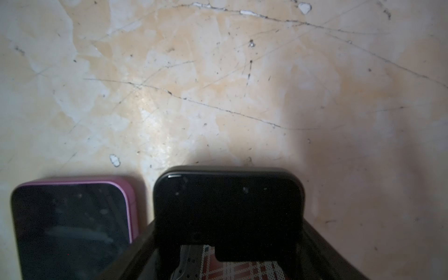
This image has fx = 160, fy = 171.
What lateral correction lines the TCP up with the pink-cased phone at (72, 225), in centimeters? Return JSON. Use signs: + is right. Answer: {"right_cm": -8.8}
